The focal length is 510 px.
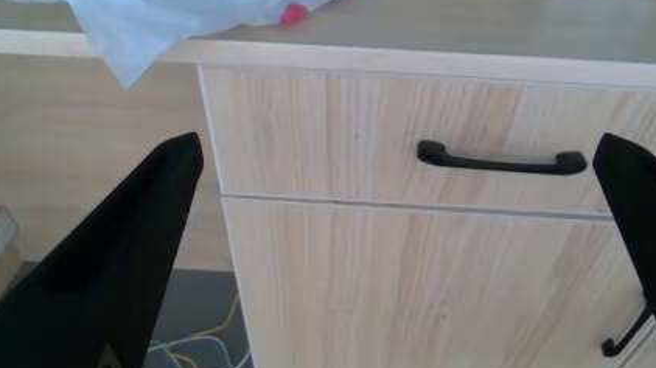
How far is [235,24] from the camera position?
1.043ft

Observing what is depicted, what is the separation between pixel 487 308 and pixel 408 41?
317 millimetres

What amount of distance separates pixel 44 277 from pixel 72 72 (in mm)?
954

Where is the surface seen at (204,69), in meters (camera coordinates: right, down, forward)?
(-0.083, -0.078, 0.350)

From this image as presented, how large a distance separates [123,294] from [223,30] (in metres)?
0.249

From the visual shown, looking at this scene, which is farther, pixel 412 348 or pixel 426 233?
pixel 412 348

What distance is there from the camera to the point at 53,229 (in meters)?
1.230

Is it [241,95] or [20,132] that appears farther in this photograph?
[20,132]

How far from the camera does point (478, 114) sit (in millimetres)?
360

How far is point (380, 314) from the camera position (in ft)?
1.804

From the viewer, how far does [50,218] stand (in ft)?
3.949

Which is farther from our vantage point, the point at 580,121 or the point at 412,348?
the point at 412,348

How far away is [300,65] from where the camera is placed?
1.110ft

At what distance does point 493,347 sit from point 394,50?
40.3 cm

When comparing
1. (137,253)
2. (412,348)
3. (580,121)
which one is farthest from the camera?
(412,348)

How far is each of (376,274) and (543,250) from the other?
15.7 cm

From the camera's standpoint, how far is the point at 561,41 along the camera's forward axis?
34.1 cm

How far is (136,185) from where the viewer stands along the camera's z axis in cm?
10.5

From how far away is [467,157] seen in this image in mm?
388

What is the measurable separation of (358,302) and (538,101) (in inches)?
11.22

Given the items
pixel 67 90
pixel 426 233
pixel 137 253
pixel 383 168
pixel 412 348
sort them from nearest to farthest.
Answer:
pixel 137 253 → pixel 383 168 → pixel 426 233 → pixel 412 348 → pixel 67 90

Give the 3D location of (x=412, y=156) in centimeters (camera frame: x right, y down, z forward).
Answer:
(6.6, -2.1, 39.1)

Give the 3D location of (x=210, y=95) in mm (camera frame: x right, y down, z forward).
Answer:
(-82, -62, 366)
